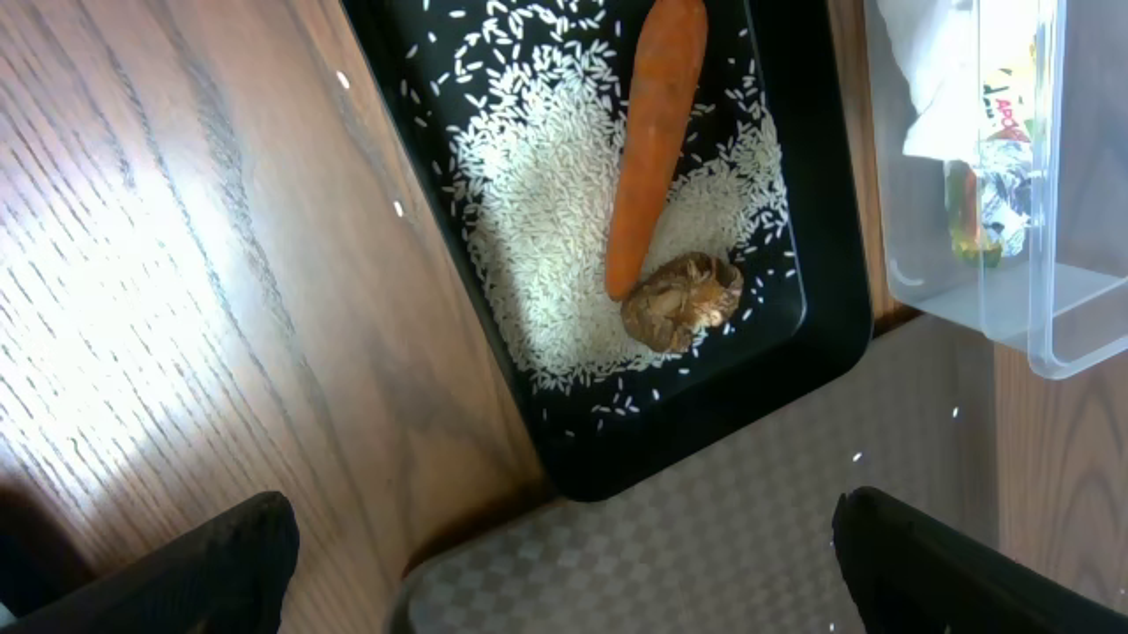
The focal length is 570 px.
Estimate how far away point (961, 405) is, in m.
0.40
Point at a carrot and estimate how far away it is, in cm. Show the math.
Position in the image: (675, 29)
Edges: (626, 145), (678, 153)
Size in pixels = √((678 - 626)² + (153 - 145)²) = 53 px
Real size ≈ 2.3 cm
Depth = focal length × real size / size in pixels = 570 × 2.3 / 53 = 24.7 cm
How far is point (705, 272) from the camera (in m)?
0.28
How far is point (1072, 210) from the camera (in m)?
0.33
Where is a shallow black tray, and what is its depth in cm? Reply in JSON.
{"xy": [801, 342], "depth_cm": 33.0}
